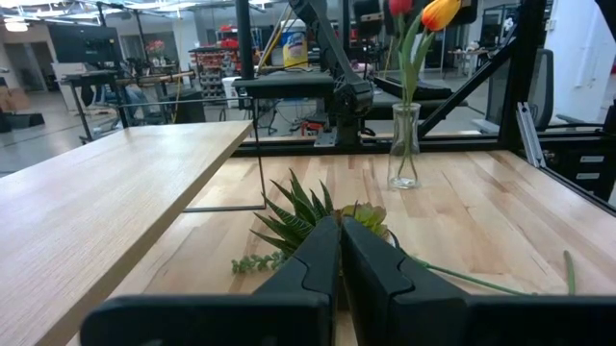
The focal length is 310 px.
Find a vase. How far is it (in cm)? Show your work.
Position in the image: (402, 179)
Edges: (403, 188), (404, 105)
Span in the image = sqrt((404 - 403)**2 + (188 - 105)**2) = 83 px
Actual span ~ 15.4 cm
Depth = focal length * actual span / span in the image = 310 * 15.4 / 83 = 57.5 cm
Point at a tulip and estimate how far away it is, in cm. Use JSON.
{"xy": [430, 20], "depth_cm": 46.0}
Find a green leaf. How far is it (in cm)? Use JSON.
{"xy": [285, 232], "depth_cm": 30.2}
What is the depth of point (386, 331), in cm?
6.1
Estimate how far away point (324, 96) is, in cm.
68.8
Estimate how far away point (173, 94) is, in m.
3.745
